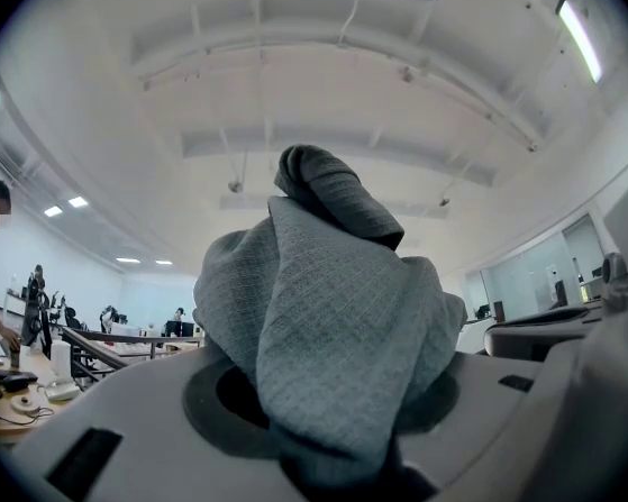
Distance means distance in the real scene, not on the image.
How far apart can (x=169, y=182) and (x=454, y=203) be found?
5.68 meters

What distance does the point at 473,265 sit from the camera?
10.638 ft

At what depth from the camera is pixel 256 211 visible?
366.1 cm

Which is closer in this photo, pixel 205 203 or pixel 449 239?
pixel 205 203

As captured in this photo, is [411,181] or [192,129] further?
[411,181]

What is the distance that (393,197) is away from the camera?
3.41 m

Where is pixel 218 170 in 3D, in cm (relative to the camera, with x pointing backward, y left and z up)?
(-257.4, 166.9, 140.2)

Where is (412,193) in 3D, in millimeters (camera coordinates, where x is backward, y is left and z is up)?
(-3251, -2145, 1251)

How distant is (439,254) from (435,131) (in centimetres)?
363.8

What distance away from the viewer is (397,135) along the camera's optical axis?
79.95 inches

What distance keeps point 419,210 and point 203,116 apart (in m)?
4.60

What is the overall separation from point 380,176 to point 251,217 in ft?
9.71

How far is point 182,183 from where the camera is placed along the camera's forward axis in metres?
2.19

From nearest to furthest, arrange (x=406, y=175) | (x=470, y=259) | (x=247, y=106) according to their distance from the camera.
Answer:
(x=247, y=106)
(x=406, y=175)
(x=470, y=259)

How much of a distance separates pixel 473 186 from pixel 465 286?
272.9 cm

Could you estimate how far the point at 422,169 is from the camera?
230.7cm

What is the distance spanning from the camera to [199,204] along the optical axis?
107.41 inches

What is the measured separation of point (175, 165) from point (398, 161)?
3.35 metres

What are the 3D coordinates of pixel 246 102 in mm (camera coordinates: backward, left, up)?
(-1547, 813, 1752)

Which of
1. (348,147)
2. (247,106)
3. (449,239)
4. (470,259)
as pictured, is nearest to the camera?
(247,106)

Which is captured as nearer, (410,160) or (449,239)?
(410,160)

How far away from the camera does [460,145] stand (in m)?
1.97

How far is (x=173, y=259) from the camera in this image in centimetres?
224.6
